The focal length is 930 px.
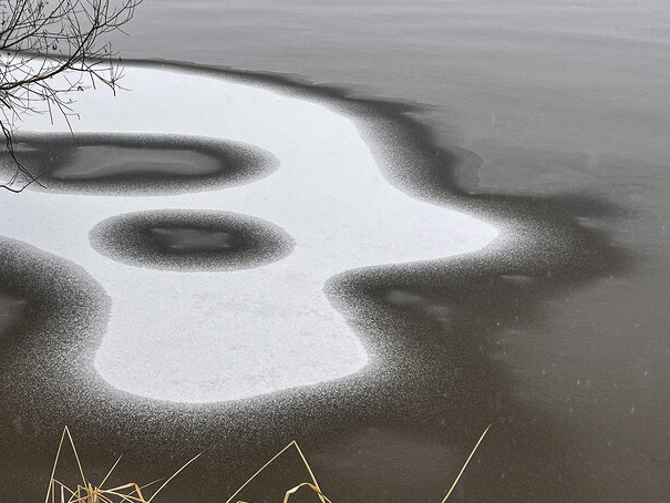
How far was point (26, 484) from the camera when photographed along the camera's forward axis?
400 cm

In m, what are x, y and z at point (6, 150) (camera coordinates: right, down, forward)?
(-3.10, -0.95, 8.44)

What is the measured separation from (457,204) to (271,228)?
1.56 metres

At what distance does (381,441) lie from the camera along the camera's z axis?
446 cm

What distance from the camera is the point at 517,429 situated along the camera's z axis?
4.63 m

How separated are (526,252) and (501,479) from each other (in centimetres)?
263

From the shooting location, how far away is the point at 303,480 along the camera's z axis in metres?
4.22

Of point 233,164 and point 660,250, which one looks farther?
point 233,164

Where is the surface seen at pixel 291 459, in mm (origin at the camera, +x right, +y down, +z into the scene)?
(-205, 952, 4314)

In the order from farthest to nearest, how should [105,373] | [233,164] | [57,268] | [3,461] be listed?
[233,164]
[57,268]
[105,373]
[3,461]

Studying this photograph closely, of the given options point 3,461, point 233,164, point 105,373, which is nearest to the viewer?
point 3,461

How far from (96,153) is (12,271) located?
8.80 feet

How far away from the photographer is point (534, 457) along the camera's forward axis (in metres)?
4.43

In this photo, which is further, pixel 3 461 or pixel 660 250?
pixel 660 250

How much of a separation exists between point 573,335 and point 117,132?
17.2 feet

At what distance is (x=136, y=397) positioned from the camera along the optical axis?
4.69m

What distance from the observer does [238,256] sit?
6.38 m

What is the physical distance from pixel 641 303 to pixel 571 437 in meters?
1.65

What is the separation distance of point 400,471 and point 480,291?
1.99 m

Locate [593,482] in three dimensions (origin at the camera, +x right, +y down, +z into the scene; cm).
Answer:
(111, 101, 428)

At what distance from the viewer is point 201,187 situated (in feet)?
25.2

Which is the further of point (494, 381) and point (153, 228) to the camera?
point (153, 228)

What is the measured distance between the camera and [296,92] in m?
10.7
